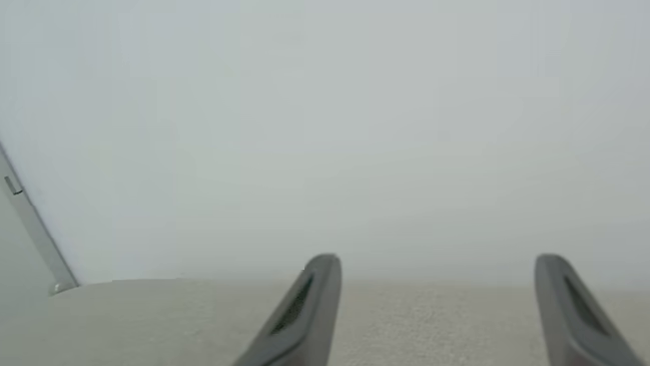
1. Work out whether the spot at pixel [477, 346] or the spot at pixel [488, 46] is the more distant one.
The spot at pixel [488, 46].
2. In this picture, how far from the camera is the spot at pixel [65, 317], in millimeters?
634 millimeters.
3. Camera distance of the spot at pixel [648, 223], in millimeters?
513 millimeters.
4. How far away does the spot at pixel [278, 107] sit from the point where this was shot, in millimeters?
700 millimeters.
5. closer one? the spot at pixel [156, 94] / the spot at pixel [415, 24]
The spot at pixel [415, 24].
